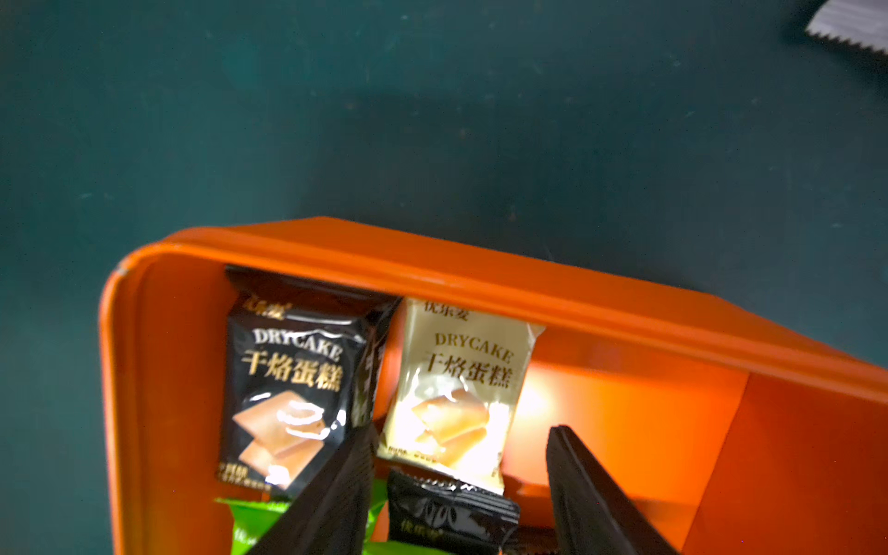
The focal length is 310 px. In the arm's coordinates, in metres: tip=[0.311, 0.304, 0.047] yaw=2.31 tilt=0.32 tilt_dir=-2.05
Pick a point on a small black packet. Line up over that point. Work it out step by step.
Small black packet: at (447, 514)
Where the gripper would land: (454, 417)
Error right in the image ≈ -0.002 m
Error up in the image ≈ -0.038 m
Image right, in the arm's axes = (cos(yaw), sin(yaw)) = (cos(2.31), sin(2.31)) = (-0.674, 0.739)
Image up, in the arm's axes = (-sin(yaw), cos(yaw)) = (-0.739, -0.674)
Move = error right × image right + error up × image up = -0.002 × (-0.674, 0.739) + (-0.038) × (-0.739, -0.674) = (0.029, 0.024) m
Goal = tip + move = (0.311, 0.304) + (0.029, 0.024) = (0.340, 0.328) m
Length of the move = √(0.029² + 0.024²) = 0.038 m
Lined up before moving (within 0.02 m)? 0.038 ≥ 0.02, so no
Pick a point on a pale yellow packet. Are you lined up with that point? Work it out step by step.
Pale yellow packet: at (460, 383)
Where the gripper would land: (454, 417)
Error right in the image ≈ 0.002 m
Error up in the image ≈ 0.013 m
Image right, in the arm's axes = (cos(yaw), sin(yaw)) = (cos(2.31), sin(2.31)) = (-0.674, 0.739)
Image up, in the arm's axes = (-sin(yaw), cos(yaw)) = (-0.739, -0.674)
Move = error right × image right + error up × image up = 0.002 × (-0.674, 0.739) + 0.013 × (-0.739, -0.674) = (-0.011, -0.007) m
Goal = tip + move = (0.311, 0.304) + (-0.011, -0.007) = (0.300, 0.297) m
Length of the move = √((-0.011)² + (-0.007)²) = 0.013 m
Lined up (within 0.02 m)? 0.013 < 0.02, so yes
